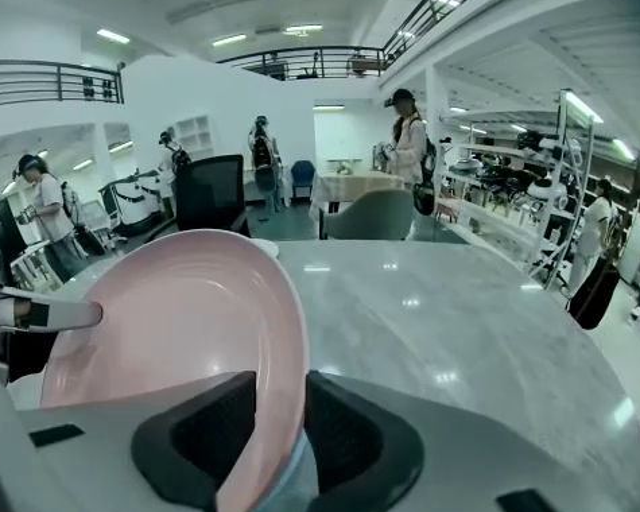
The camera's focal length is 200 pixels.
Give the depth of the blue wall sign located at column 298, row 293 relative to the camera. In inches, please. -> I can't see the blue wall sign here.
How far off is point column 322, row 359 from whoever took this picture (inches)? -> 8.0 inches
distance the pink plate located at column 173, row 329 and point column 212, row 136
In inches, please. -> 168.7 inches
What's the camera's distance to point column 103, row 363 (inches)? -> 3.8 inches
